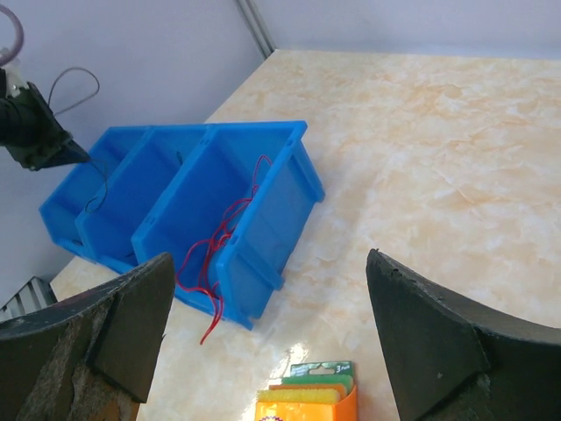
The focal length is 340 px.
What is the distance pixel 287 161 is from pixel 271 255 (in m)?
0.113

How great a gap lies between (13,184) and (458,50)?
0.791 metres

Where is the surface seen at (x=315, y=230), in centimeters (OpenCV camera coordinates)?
(4.6, 2.2, 45.5)

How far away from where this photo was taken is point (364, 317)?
1.182ft

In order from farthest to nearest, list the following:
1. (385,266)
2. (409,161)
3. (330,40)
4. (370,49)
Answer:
(330,40)
(370,49)
(409,161)
(385,266)

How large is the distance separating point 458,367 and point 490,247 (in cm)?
32.2

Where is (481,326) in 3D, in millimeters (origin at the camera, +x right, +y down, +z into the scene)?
(43, 24, 73)

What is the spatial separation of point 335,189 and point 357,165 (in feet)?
0.163

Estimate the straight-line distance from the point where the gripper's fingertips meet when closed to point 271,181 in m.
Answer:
0.235

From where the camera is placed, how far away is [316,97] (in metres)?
0.631

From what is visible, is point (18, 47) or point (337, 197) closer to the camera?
point (337, 197)

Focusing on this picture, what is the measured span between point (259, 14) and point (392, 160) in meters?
0.538

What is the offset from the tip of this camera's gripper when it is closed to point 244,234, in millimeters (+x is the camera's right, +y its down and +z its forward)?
(-33, 1, 202)

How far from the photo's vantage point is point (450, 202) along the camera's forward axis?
0.396m

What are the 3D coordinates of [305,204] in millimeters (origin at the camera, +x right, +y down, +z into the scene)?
(33, -11, 459)

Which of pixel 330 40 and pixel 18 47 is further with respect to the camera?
pixel 330 40

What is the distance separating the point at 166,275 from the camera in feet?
0.442

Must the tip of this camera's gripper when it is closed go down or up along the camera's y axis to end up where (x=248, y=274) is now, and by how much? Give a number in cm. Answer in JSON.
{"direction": "down", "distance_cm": 4.7}

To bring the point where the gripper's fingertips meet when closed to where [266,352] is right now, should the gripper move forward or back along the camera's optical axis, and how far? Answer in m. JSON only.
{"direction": "forward", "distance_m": 0.235}

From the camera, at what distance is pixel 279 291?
0.423 m

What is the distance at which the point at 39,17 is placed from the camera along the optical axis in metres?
0.554

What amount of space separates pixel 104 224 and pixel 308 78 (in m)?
0.461

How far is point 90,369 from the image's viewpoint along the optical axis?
0.080 meters

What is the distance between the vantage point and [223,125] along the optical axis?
0.486 metres

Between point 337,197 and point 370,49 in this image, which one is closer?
point 337,197

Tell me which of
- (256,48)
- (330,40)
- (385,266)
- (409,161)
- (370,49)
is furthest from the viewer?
(256,48)

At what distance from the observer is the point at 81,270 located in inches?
24.72
